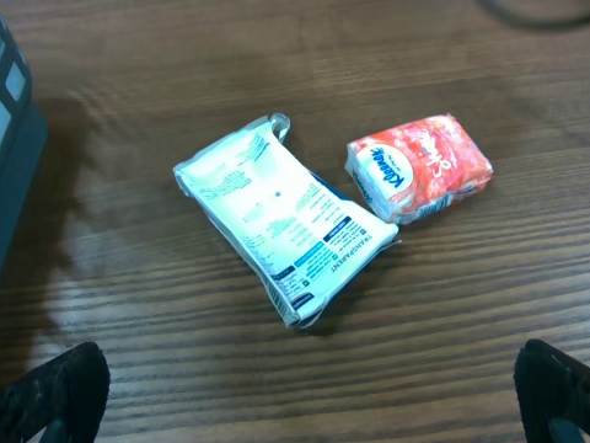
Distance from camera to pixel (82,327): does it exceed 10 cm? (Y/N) Y
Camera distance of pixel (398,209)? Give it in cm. 21.7 cm from the camera.
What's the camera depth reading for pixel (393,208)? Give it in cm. Around 21.7 cm.
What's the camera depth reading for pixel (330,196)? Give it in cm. That's 22.1 cm.
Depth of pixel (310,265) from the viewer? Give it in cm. Approximately 20.4 cm.
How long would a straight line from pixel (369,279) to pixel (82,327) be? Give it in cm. roughly 15.8 cm
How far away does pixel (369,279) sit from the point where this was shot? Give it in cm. Pixel (369,279) sits about 22.6 cm away.
